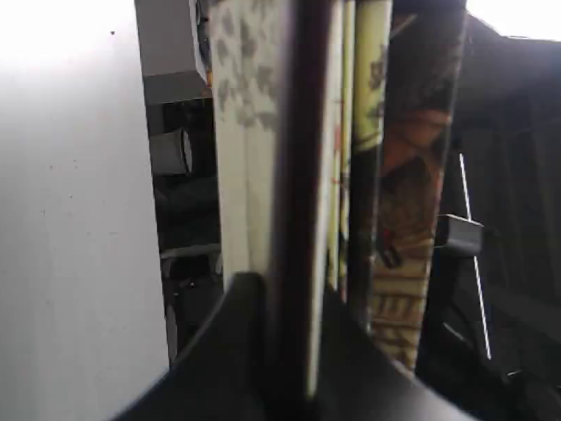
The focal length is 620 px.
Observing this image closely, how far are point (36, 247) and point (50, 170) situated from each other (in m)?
0.055

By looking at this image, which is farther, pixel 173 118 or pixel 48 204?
pixel 173 118

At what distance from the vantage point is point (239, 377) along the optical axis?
3.15 inches

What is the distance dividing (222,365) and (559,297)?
4.729 meters

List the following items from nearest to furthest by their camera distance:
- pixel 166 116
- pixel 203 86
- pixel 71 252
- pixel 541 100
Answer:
pixel 71 252 → pixel 203 86 → pixel 166 116 → pixel 541 100

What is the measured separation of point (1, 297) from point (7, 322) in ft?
0.046

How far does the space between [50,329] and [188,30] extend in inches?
72.64

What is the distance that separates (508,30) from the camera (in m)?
2.483

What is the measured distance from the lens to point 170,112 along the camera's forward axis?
332.3 cm

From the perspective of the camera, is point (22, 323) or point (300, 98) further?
point (22, 323)

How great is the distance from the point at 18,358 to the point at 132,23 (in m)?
0.394

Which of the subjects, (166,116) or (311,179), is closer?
(311,179)

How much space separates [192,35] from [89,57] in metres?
1.681

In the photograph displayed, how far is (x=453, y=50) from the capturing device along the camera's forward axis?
132mm

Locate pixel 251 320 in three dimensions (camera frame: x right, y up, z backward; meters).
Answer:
(-0.004, -0.017, -0.097)

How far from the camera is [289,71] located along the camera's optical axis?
71 mm

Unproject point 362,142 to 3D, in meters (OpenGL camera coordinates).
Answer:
(0.017, 0.014, -0.126)

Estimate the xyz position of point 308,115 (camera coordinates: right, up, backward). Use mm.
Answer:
(3, 11, -73)

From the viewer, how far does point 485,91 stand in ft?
17.074

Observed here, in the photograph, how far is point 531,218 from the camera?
15.458 ft

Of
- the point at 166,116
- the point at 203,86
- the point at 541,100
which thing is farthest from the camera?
the point at 541,100

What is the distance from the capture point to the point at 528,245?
4767 mm

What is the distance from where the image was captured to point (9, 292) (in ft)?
1.062
